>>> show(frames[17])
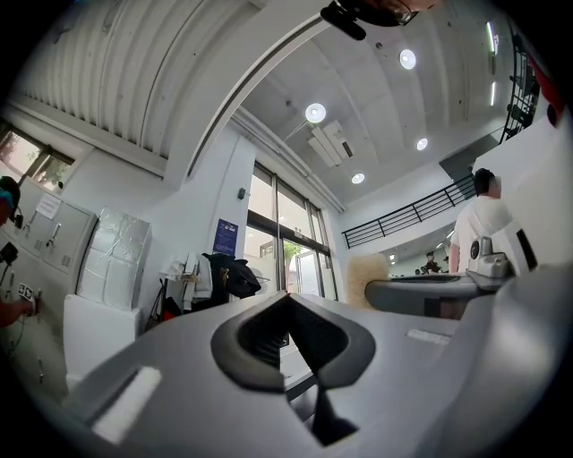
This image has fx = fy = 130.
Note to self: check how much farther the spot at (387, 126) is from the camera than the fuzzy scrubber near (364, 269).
3.65 m
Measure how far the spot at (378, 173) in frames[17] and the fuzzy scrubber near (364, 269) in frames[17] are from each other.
7.19 m
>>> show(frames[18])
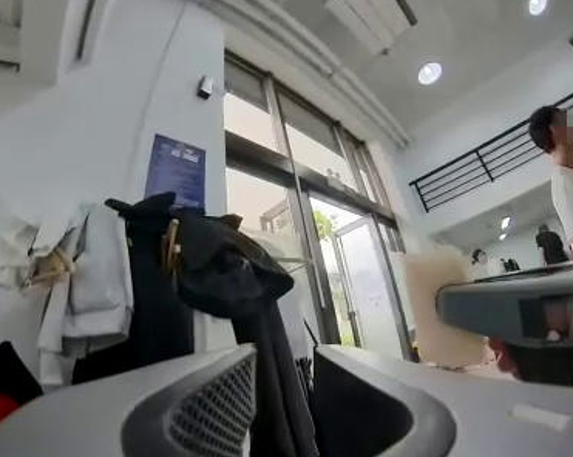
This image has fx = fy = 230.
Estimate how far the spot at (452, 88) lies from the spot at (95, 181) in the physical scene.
7.02 m
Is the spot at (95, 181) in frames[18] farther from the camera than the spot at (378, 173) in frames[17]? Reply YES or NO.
NO
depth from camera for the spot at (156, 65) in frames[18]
1.34 m
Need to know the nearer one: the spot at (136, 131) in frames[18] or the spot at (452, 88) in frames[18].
The spot at (136, 131) in frames[18]
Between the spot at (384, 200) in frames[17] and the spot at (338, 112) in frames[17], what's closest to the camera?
The spot at (338, 112) in frames[17]
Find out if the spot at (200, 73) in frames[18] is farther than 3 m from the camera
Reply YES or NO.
NO
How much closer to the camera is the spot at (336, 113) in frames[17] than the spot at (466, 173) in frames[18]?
0.80 m
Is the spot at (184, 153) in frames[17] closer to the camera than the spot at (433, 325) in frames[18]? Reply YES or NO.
NO
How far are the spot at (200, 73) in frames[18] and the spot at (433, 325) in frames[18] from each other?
2.15 m
